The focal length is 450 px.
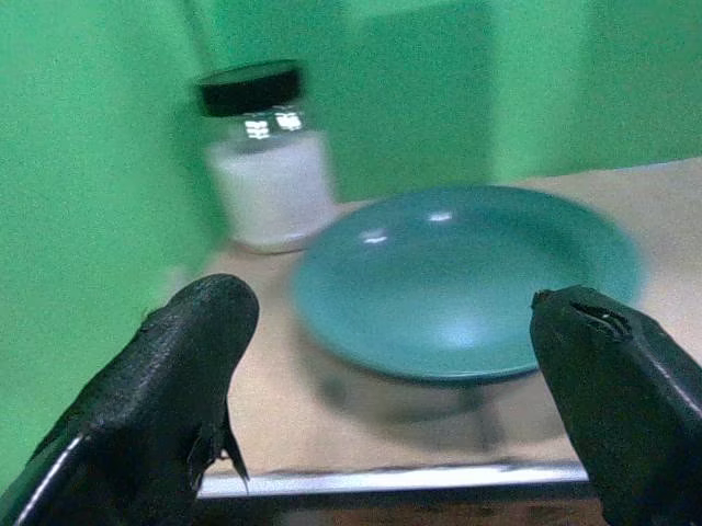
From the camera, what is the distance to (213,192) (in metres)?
0.412

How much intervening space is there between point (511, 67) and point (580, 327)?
0.429 metres

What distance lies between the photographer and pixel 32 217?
0.248 meters

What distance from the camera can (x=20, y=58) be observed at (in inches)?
9.71

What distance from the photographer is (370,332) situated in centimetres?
28.7

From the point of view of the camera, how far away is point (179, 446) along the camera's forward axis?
0.067m

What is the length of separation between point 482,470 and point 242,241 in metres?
0.298

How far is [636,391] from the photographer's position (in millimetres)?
66

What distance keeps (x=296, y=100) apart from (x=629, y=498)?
368 mm

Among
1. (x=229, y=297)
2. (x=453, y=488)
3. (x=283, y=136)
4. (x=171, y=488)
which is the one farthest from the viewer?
(x=283, y=136)

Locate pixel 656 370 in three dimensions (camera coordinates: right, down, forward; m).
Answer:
(0.043, 0.016, 0.064)

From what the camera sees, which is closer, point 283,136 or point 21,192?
point 21,192

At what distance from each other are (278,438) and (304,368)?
2.00 inches

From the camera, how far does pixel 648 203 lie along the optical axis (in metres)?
0.420

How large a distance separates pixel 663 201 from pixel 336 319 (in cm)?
34.4

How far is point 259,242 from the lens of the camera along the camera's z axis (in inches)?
16.76

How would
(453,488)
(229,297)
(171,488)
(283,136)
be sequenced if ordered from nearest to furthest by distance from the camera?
(171,488)
(229,297)
(453,488)
(283,136)

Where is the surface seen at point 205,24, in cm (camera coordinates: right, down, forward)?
(-13.9, -22.2, 41.6)

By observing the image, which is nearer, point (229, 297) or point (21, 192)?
point (229, 297)

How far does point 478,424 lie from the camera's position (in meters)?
0.240

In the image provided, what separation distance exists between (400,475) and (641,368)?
0.606ft

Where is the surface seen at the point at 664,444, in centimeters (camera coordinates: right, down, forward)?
(4.2, 2.5, 6.1)

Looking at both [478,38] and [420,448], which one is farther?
[478,38]
